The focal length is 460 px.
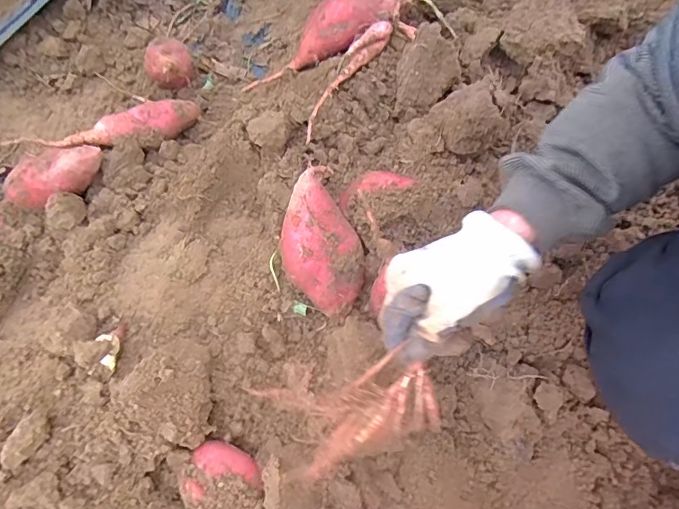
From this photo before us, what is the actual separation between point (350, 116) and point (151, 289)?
325mm

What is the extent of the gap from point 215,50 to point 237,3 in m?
0.109

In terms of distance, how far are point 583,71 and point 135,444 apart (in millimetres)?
716

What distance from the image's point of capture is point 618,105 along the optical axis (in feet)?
1.070

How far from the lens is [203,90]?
76.0 centimetres

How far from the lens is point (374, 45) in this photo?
1.872 feet

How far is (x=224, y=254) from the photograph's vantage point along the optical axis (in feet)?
1.945

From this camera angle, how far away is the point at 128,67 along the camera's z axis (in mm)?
772

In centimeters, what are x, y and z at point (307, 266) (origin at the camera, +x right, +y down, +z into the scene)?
(-3.4, 1.3, 50.1)

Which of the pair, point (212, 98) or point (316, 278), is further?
point (212, 98)

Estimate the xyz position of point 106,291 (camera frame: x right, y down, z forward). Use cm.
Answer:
(-28.7, 4.6, 57.2)

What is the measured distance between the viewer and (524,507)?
1.628 feet

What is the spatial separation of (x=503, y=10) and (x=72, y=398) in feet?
2.481

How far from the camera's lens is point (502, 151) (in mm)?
544

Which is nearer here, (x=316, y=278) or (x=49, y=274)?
(x=316, y=278)

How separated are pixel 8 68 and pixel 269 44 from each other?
42.0 centimetres

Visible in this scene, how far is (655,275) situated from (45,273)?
70.2 centimetres

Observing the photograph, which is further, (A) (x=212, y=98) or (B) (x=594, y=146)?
(A) (x=212, y=98)

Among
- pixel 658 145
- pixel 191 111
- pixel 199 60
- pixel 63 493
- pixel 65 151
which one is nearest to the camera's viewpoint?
pixel 658 145

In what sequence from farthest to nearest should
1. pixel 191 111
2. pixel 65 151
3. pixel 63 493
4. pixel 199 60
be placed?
pixel 199 60 > pixel 191 111 > pixel 65 151 > pixel 63 493

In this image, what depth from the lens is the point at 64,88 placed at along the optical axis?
2.467 feet

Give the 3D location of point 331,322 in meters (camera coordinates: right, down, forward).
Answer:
(-0.009, 0.081, 0.548)

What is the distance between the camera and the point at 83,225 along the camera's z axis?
0.602 meters
